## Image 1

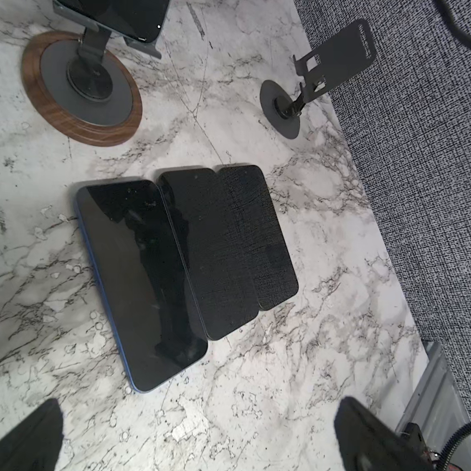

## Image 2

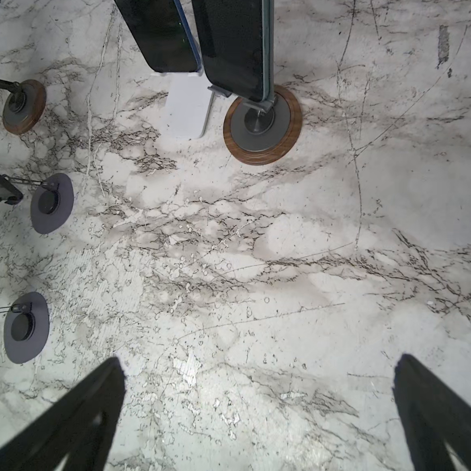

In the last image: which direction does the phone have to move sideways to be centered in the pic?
right
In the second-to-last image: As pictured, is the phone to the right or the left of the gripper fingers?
left
